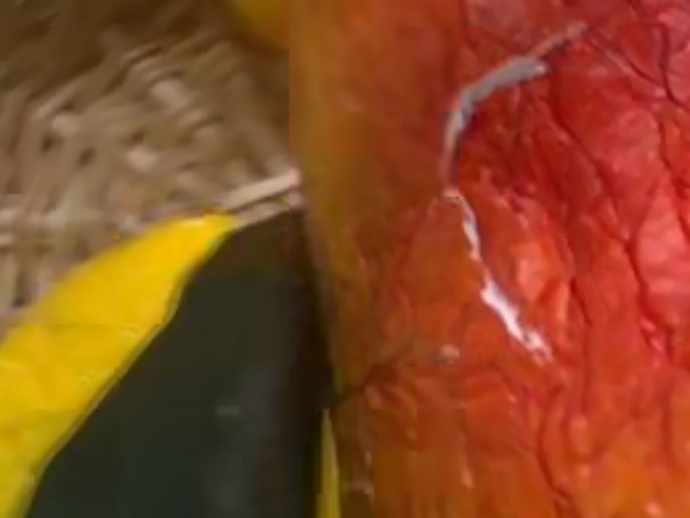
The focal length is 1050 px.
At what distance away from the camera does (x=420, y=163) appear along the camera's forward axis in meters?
0.071

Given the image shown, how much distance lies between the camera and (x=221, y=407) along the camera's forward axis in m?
0.068

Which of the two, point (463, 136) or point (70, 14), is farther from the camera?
point (70, 14)

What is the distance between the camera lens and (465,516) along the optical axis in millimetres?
68

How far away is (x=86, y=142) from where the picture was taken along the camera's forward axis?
0.224 metres

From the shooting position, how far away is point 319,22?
79mm

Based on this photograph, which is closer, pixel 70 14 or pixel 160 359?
pixel 160 359

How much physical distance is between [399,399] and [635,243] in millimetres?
19

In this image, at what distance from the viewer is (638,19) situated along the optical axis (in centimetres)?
7.1

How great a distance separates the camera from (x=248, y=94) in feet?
0.752

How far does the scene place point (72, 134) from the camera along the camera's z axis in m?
0.224

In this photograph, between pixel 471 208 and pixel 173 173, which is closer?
pixel 471 208

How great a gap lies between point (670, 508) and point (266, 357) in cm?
2.7

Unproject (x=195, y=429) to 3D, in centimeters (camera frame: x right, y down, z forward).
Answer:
(-0.9, 1.0, 6.7)

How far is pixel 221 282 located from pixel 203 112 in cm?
15.4

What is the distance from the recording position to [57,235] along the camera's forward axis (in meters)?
0.216

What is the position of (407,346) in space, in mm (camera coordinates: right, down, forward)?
(4, 6, 70)

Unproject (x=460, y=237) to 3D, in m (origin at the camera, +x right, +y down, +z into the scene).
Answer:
(0.008, -0.001, 0.069)
